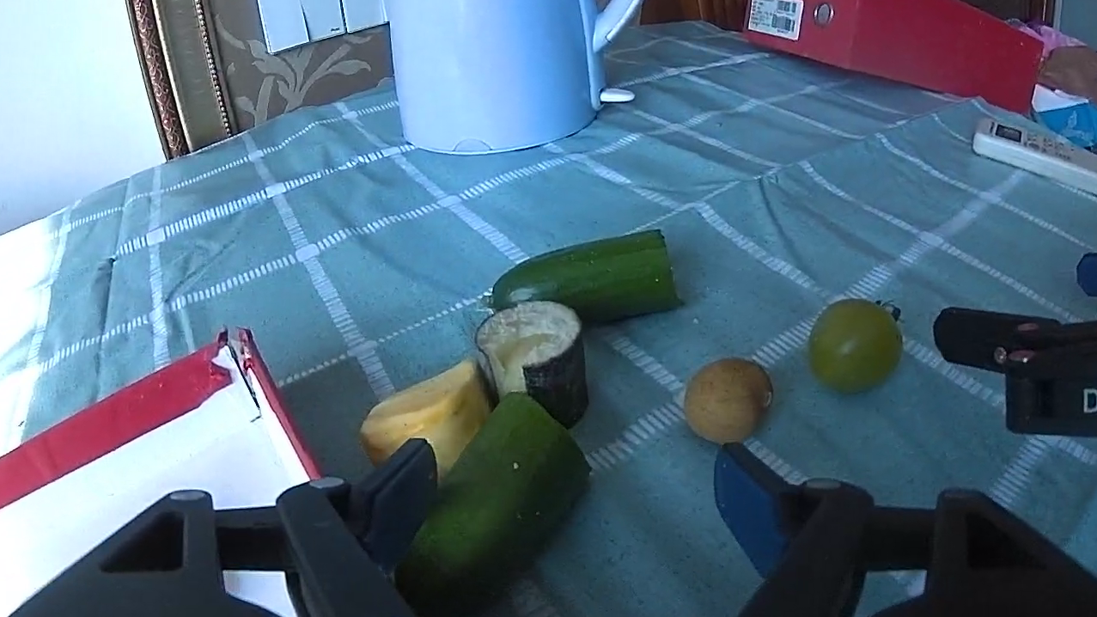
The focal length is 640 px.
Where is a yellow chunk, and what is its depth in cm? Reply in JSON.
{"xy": [441, 410], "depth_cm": 19.0}
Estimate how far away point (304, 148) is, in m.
0.46
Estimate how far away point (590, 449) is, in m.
0.21
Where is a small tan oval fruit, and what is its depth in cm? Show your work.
Location: (728, 394)
Endpoints: (706, 438), (746, 359)
Size in pixels = sqrt((746 - 706)^2 + (438 - 359)^2) = 89 px
Physical size: about 2.9 cm
Depth = focal length * physical size / size in pixels = 640 * 2.9 / 89 = 20.9 cm
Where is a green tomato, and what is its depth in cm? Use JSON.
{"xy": [856, 339], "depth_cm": 20.7}
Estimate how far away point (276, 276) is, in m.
0.31
